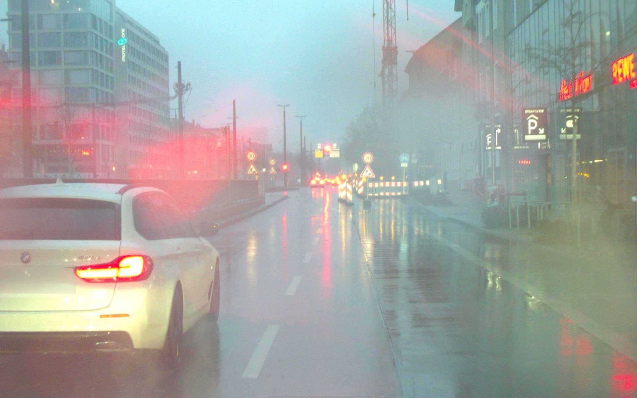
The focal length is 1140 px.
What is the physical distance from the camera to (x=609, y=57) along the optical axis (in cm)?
2628

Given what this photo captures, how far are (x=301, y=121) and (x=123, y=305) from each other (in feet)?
186

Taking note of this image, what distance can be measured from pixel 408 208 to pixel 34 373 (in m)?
70.9

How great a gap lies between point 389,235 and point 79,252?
233ft

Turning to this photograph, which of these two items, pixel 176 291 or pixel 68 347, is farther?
pixel 176 291

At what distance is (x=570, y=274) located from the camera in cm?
2637

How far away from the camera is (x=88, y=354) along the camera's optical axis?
7.23 m

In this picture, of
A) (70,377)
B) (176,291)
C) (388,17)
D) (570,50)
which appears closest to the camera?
(70,377)

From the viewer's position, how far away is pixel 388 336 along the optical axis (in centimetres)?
6400

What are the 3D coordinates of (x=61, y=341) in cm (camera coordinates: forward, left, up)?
(718, 161, -92)

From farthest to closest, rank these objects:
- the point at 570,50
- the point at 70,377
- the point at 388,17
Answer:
the point at 388,17
the point at 570,50
the point at 70,377

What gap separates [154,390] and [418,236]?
218 feet

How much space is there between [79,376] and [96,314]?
405 mm

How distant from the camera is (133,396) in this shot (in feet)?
23.9

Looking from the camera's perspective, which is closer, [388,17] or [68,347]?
[68,347]

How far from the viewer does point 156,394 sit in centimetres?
729

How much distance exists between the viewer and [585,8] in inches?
1057

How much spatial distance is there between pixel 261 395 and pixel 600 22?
19.8 meters

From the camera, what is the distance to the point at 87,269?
24.1ft

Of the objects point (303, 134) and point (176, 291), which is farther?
point (303, 134)

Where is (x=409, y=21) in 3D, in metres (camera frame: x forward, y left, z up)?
(63.35, -5.17, 9.63)

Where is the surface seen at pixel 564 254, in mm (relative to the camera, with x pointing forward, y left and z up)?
(24227, -5287, -1271)

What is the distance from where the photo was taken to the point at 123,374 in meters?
7.32
